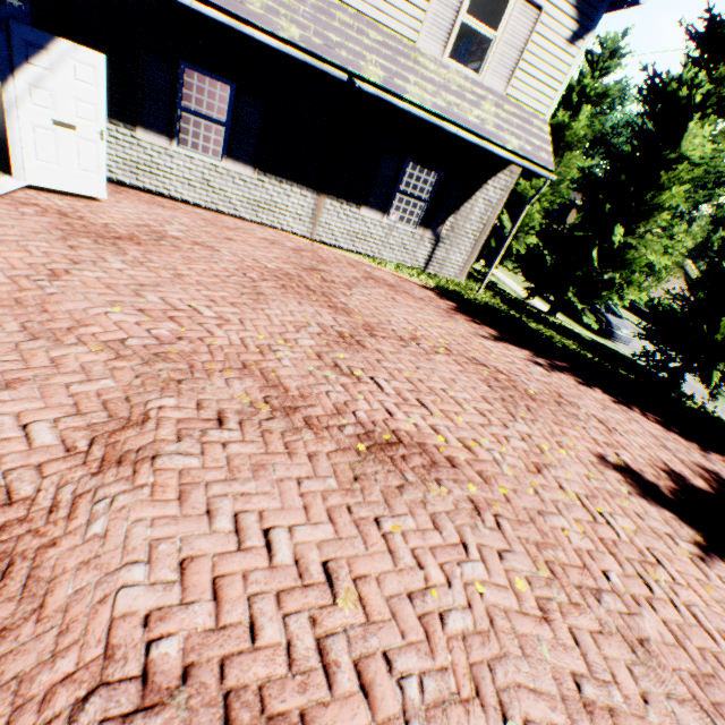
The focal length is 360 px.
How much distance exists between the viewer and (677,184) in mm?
11938

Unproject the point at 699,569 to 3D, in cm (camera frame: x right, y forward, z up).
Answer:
(343, 369, -210)

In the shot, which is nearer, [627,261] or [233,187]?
[233,187]

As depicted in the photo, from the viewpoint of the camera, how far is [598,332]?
1833 centimetres

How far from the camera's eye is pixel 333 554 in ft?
8.18

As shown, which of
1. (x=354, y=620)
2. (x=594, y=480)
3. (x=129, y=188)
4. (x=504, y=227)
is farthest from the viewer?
(x=504, y=227)

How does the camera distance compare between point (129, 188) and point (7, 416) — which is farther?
point (129, 188)

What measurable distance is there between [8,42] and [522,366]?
9329 millimetres

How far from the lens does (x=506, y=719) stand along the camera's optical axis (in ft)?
6.63

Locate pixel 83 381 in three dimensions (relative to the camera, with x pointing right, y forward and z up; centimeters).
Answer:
(-245, 318, -16)

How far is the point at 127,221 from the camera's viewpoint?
6512mm

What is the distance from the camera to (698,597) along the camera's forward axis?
11.0 ft

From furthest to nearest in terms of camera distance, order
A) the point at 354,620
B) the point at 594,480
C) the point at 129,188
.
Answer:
the point at 129,188
the point at 594,480
the point at 354,620

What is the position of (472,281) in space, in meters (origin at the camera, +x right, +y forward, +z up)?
(3.61, 11.84, 2.65)

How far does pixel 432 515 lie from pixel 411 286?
662 centimetres

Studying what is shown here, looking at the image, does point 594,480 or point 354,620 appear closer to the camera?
point 354,620

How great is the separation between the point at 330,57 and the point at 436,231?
478 centimetres

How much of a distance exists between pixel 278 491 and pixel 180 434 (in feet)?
3.15

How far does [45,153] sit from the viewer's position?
603 centimetres

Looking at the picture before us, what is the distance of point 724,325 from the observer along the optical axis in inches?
399

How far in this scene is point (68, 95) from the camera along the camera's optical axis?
18.9 ft

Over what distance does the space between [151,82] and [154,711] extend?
9456mm

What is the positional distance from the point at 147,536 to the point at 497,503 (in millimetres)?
2841
